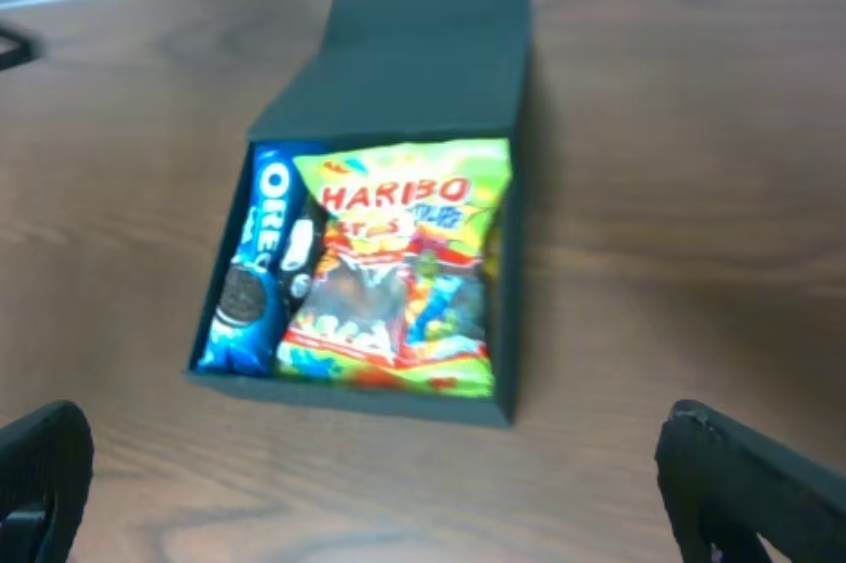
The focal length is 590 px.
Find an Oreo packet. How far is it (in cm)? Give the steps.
Pixel: (249, 324)
Endpoints: (233, 373), (295, 143)
Span in the image = √((295 − 233)² + (373 − 143)²) = 238 px
Physical span ≈ 16.1 cm
Depth = focal length × physical span ÷ span in the image = 590 × 16.1 ÷ 238 = 39.9 cm
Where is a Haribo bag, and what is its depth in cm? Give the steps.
Pixel: (385, 329)
Endpoints: (383, 385), (402, 144)
Span in the image = √((402 − 383)² + (385 − 144)²) = 242 px
Physical span ≈ 14.9 cm
Depth = focal length × physical span ÷ span in the image = 590 × 14.9 ÷ 242 = 36.3 cm
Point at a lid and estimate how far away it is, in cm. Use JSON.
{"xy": [414, 75], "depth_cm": 46.8}
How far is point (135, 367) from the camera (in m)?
0.48
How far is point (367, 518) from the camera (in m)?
0.37
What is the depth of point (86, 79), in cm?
66.9
